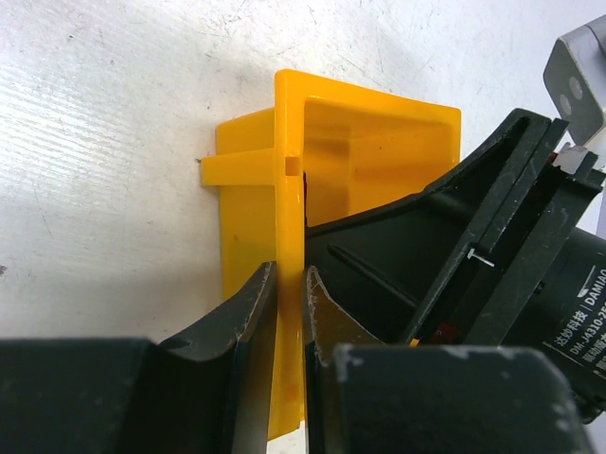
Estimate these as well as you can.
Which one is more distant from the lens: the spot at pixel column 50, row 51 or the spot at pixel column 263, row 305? the spot at pixel column 50, row 51
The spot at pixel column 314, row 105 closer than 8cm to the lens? nope
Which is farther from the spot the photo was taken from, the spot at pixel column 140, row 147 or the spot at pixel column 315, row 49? the spot at pixel column 315, row 49
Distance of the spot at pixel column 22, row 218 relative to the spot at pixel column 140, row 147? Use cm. 5.8cm
